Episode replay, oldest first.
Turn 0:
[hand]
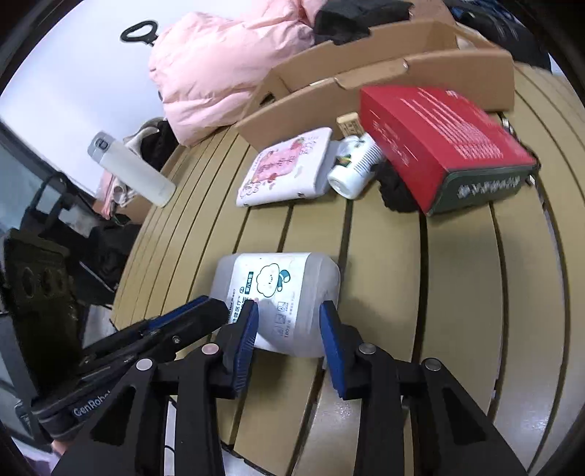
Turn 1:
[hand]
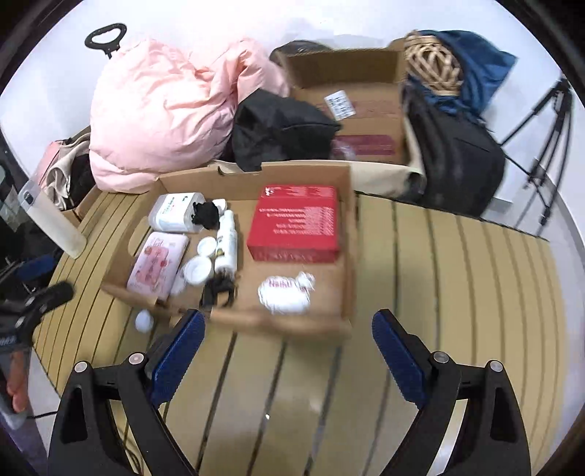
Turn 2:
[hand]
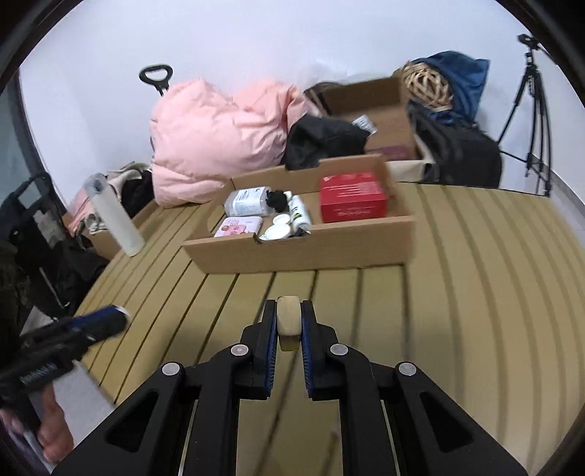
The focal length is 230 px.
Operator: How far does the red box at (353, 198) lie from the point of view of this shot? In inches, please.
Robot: 12.7 in
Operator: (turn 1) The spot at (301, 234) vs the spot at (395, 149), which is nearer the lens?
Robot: the spot at (301, 234)
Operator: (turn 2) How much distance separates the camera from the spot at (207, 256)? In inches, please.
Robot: 12.1 in
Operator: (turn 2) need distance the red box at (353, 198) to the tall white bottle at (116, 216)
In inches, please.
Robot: 19.6 in
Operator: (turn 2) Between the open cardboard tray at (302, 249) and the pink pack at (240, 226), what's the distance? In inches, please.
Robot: 6.2 in
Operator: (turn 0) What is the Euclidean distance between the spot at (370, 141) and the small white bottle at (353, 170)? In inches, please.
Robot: 1.2 in
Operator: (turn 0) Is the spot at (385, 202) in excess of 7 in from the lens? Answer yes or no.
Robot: no
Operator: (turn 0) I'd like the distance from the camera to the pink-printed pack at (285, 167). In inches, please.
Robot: 7.4 in
